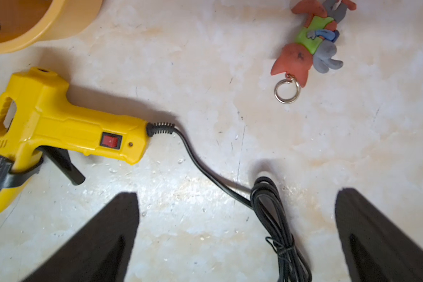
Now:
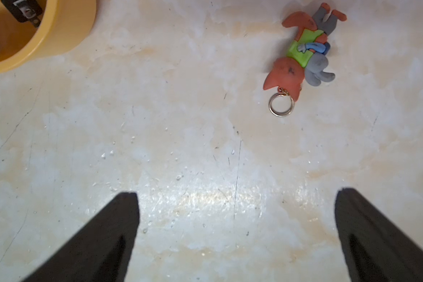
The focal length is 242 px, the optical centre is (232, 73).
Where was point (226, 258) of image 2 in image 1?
[225, 243]
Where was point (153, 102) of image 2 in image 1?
[158, 83]
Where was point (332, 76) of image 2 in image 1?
[340, 64]
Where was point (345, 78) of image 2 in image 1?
[351, 68]
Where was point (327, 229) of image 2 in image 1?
[325, 216]
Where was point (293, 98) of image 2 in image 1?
[300, 85]
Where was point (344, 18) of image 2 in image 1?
[353, 7]
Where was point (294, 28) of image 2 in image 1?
[304, 15]
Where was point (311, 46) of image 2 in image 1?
[320, 33]
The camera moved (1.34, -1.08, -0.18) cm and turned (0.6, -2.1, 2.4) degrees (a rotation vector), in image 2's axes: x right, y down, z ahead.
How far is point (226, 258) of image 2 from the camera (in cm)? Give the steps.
Same point in image 1: (225, 243)
Lens distortion: small, but non-square pixels can throw off triangulation
Depth by eye ≈ 22.8 cm
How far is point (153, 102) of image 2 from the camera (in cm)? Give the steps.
Same point in image 1: (158, 83)
Lens distortion: small
Corrected for the turn = (158, 83) rotated by (-0.6, 2.1, -2.4) degrees = (168, 88)
Disparity in x = 168 − 153 = 15 px
Pixels from centre = 168 − 232 = -64 px
Depth = (focal length × move right − pixels from centre × move ahead) / disparity = (242 × 1.34 − (-64) × (-0.18)) / 15 = (324.28 − 11.52) / 15 = 312.76 / 15 = 20.9 cm
